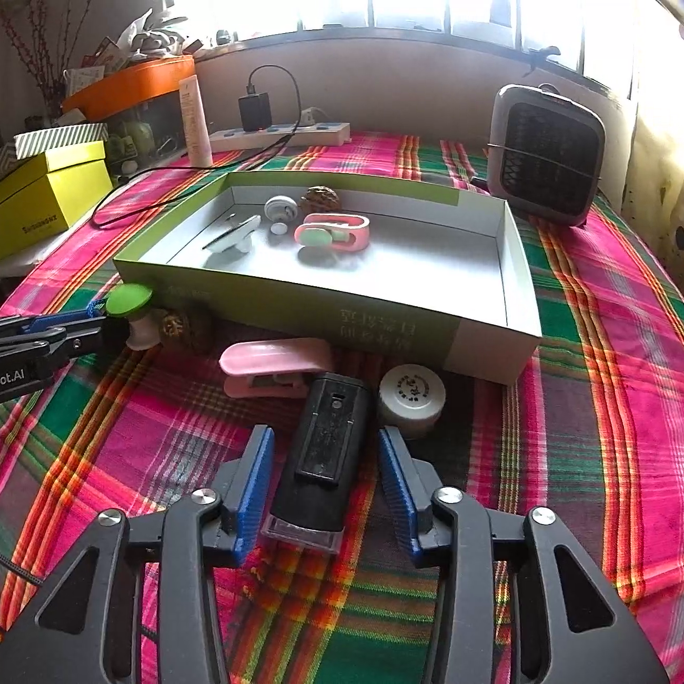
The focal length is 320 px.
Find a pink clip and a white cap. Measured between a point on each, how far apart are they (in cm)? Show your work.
Pink clip: pixel (273, 366), depth: about 12.8 cm
White cap: pixel (410, 398), depth: about 12.0 cm
Offset in the image plane: about 5.5 cm
Depth offset = 12.8 - 12.0 = 0.8 cm
Total distance = sqrt(offset in the image plane^2 + depth offset^2) = sqrt(5.5^2 + 0.8^2) = 5.6 cm
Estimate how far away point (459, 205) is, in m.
0.21
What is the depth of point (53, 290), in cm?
23.1
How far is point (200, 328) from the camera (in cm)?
15.5
